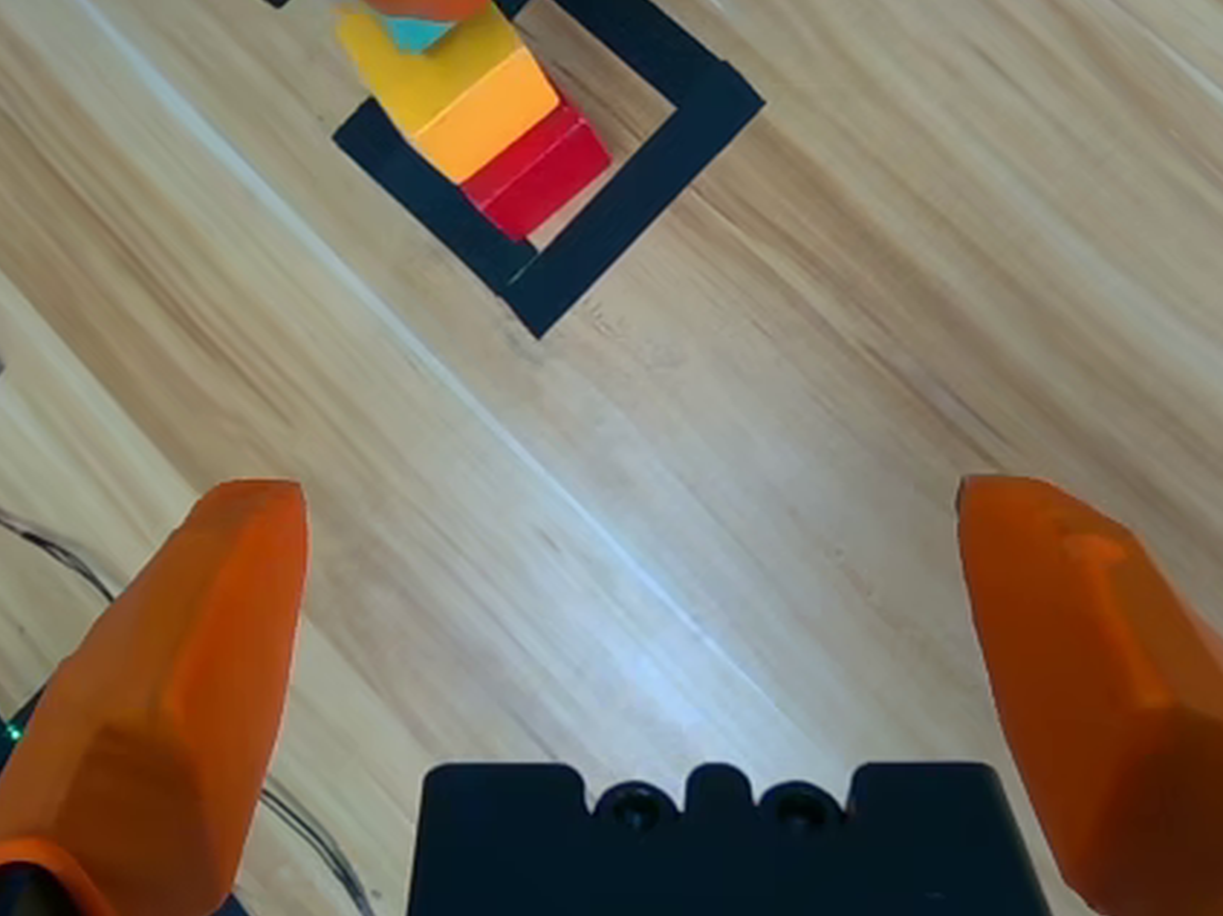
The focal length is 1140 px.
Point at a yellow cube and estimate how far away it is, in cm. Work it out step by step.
Pixel: (469, 96)
Edge pixels: (384, 110), (509, 27)
Size in pixels = sqrt((509 - 384)**2 + (110 - 27)**2) = 150 px
Real size ~ 3.8 cm
Depth = focal length * real size / size in pixels = 1140 * 3.8 / 150 = 28.9 cm
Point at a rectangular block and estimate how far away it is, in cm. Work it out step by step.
Pixel: (547, 169)
Edge pixels: (487, 216), (592, 130)
Size in pixels = sqrt((592 - 487)**2 + (216 - 130)**2) = 136 px
Real size ~ 4.0 cm
Depth = focal length * real size / size in pixels = 1140 * 4.0 / 136 = 33.5 cm
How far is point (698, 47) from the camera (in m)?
0.355
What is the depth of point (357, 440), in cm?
37.4
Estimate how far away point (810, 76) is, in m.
0.347
